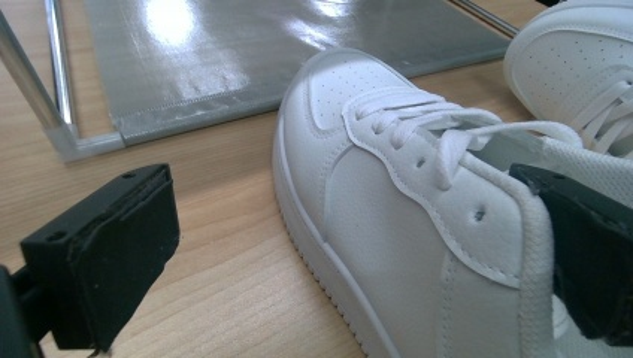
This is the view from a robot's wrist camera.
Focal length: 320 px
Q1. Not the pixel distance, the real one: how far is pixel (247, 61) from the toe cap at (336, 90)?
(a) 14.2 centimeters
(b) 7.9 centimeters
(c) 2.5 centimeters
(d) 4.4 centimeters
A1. (a) 14.2 centimeters

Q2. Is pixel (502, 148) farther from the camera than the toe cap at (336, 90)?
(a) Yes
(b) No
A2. (b) No

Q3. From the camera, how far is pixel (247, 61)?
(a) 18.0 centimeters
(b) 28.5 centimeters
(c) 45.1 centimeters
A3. (b) 28.5 centimeters

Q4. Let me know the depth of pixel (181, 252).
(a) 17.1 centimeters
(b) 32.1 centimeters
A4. (a) 17.1 centimeters

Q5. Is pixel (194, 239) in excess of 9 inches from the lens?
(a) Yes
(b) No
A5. (b) No

